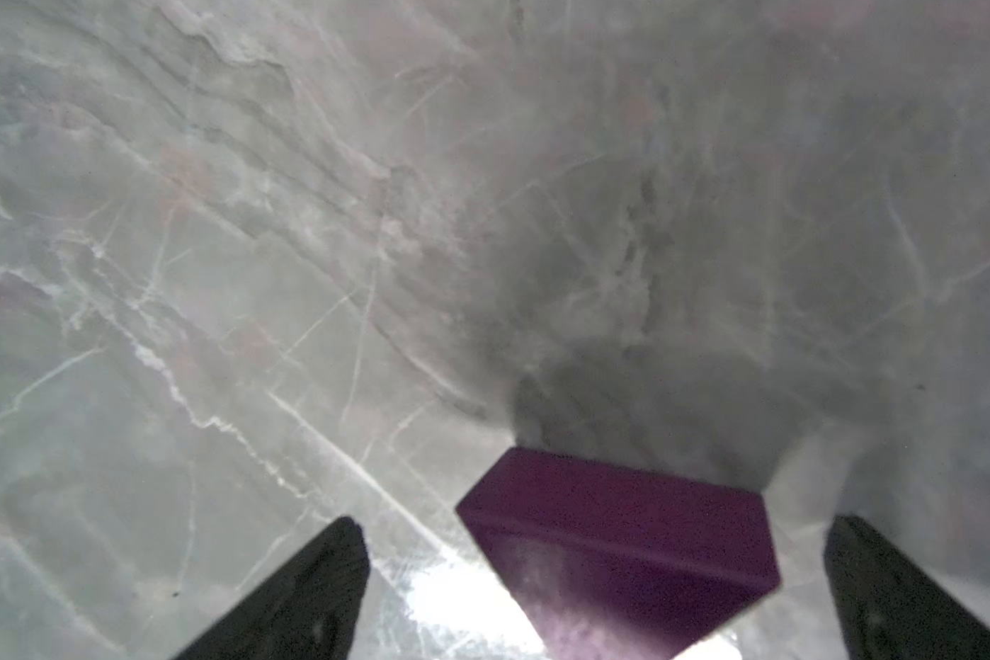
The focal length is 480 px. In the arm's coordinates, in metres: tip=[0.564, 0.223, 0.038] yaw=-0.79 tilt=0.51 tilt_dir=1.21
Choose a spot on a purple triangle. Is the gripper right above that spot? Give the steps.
Purple triangle: pixel (616, 558)
Spot straight below the gripper: (592, 554)
Error right in the picture ≈ 0.006 m
Error up in the picture ≈ 0.004 m
Picture right, in the arm's axes = (cos(yaw), sin(yaw)) = (cos(-0.79), sin(-0.79)) = (0.704, -0.710)
Picture up, in the arm's axes = (-sin(yaw), cos(yaw)) = (0.710, 0.704)
Move = error right * picture right + error up * picture up = 0.006 * (0.704, -0.710) + 0.004 * (0.710, 0.704) = (0.007, -0.001) m
New position = tip + move = (0.564, 0.223) + (0.007, -0.001) = (0.571, 0.222) m
Length of the move = sqrt(0.007^2 + (-0.001)^2) = 0.007 m
Lined up (within 0.02 m)? 0.007 < 0.02, so yes
